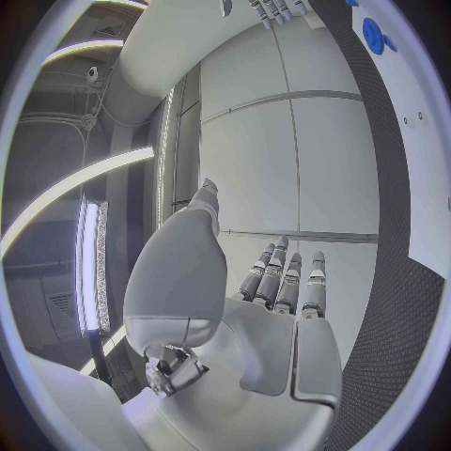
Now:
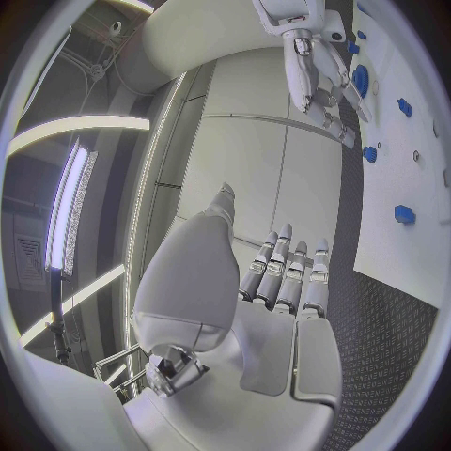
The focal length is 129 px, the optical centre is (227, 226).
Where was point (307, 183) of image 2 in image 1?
[327, 153]
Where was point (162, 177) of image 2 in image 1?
[177, 196]
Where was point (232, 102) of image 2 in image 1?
[228, 98]
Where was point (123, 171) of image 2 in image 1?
[139, 204]
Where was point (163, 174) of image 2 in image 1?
[178, 193]
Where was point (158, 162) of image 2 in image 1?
[170, 183]
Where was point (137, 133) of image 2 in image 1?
[144, 164]
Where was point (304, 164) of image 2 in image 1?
[319, 134]
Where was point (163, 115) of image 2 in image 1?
[163, 136]
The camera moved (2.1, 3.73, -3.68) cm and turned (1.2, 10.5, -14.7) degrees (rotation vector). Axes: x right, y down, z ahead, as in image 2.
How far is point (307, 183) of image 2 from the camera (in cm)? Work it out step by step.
Match in image 1: (327, 153)
Lens distortion: too large to triangulate
Depth by eye ≈ 75.0 cm
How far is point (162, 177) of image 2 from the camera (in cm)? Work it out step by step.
Match in image 1: (177, 196)
Lens distortion: too large to triangulate
Depth by eye ≈ 172.8 cm
